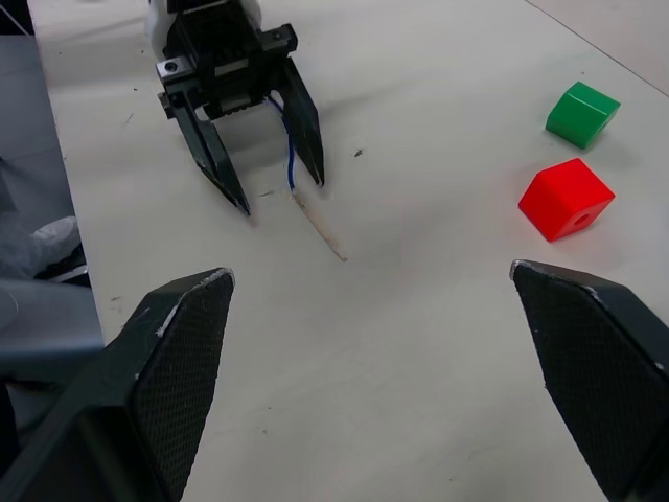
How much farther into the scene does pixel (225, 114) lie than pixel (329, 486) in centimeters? Roughly 9.8 cm.
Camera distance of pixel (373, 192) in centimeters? Roughly 23.3 cm.
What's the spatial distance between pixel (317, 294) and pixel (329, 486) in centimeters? Roughly 8.2 cm.
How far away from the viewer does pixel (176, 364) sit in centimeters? Roughly 6.8 cm.
